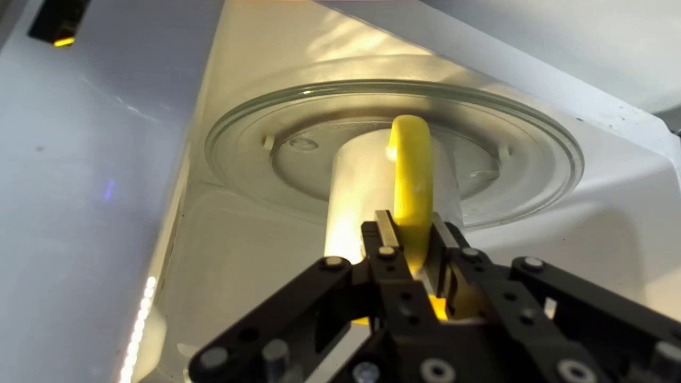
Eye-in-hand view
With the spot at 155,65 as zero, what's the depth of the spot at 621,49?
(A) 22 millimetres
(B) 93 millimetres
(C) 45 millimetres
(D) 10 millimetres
(B)
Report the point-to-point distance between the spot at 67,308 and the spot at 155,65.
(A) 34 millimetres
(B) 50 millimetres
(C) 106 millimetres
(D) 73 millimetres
(D)
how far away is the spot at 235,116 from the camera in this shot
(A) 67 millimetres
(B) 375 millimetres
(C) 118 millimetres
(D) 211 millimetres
(D)
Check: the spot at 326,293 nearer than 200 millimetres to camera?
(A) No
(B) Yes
(B)
